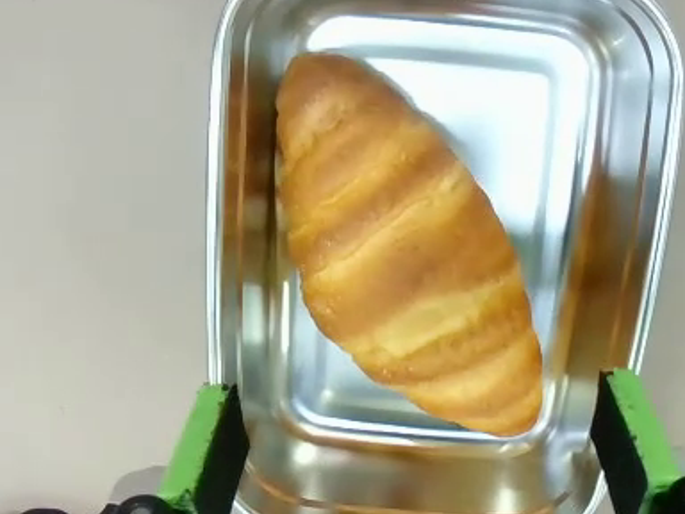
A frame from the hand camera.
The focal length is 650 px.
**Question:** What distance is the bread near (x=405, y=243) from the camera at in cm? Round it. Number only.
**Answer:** 18

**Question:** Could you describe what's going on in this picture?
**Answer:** A golden-brown, ridged bread roll lies diagonally in a shiny rectangular metal tray on a plain, pale surface. Two green and black gripper fingers reach in from the lower left and lower right.

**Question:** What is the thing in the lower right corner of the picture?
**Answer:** It is a green and black gripper finger.

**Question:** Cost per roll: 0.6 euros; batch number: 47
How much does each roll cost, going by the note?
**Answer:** Each roll costs 0.6 euros.

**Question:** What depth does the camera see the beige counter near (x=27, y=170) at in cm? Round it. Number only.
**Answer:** 24

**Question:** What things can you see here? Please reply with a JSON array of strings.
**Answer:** ["bread roll", "metal tray", "green and black gripper fingers", "pale surface"]

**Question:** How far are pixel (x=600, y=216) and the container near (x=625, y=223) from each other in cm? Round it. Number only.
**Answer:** 2

